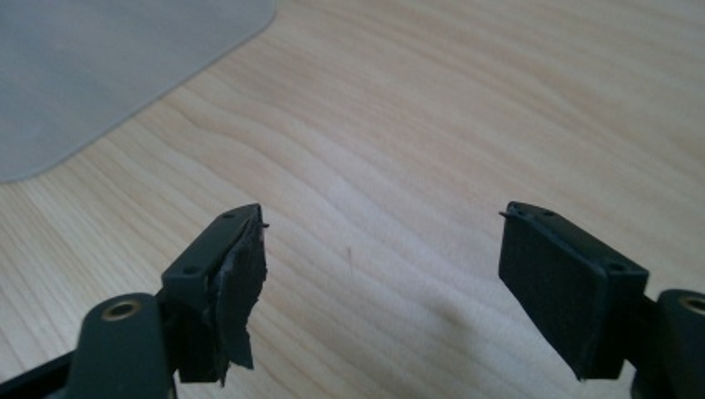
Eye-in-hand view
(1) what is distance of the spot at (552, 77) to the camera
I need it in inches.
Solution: Roughly 7.3 in from the viewpoint.
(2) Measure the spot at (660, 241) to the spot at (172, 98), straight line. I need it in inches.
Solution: About 8.8 in apart.
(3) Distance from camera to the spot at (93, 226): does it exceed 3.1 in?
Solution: Yep.
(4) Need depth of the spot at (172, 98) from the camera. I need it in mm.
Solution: Somewhere near 179 mm.
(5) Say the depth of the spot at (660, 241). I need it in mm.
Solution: The spot at (660, 241) sits about 138 mm away.
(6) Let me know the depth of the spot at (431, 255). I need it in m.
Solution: Depth: 0.136 m.
